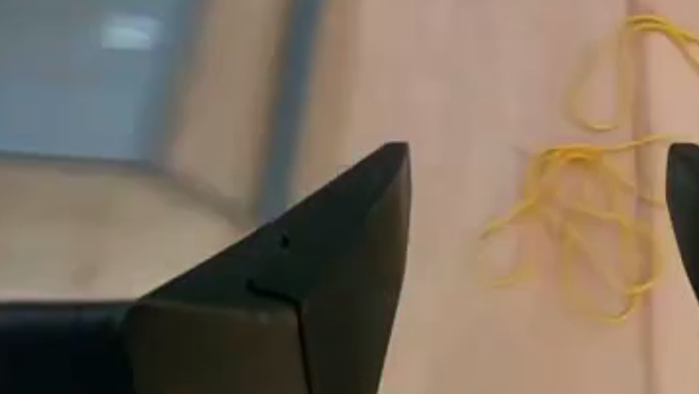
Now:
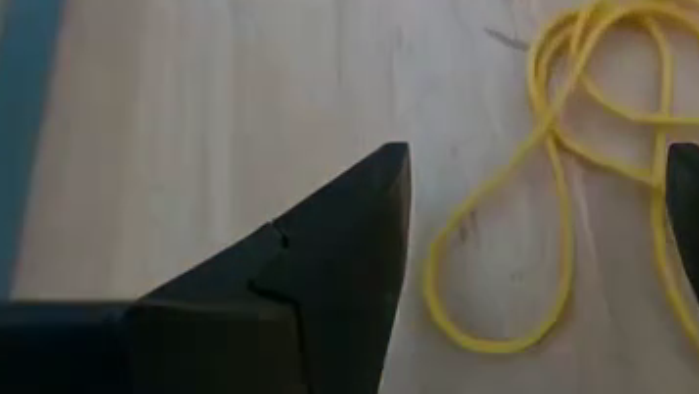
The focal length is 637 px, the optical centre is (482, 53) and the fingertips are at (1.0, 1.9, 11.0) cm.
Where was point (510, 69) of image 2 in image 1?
[520, 167]
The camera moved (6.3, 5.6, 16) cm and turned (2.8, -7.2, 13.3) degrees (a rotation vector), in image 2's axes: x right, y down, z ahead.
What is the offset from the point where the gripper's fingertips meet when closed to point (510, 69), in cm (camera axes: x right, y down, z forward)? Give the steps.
Match in image 1: (520, 167)
Lens distortion: small
Corrected for the turn = (520, 167) rotated by (-2.8, 7.2, -13.3) degrees = (631, 180)
Parallax in x = 631 − 510 = 121 px
Pixels from centre = 631 − 482 = 149 px
Depth = (focal length × move right − pixels from centre × move ahead) / parallax = (637 × 6.3 − 149 × 16) / 121 = (4013.1 − 2384) / 121 = 1629.1 / 121 = 13.5 cm
Right of the camera = (x − centre x) × depth / focal length = (510 − 482) × 13.5 / 637 = 0.6 cm
Down from the camera = (y − centre y) × depth / focal length = (69 − 53) × 13.5 / 637 = 0.3 cm
From the fingertips = (right, down, depth) − fingertips = (0.6, 0.3, 13.5) − (1.0, 1.9, 11.0) = (-0.4, -1.6, 2.5) cm
Between the fingers? no
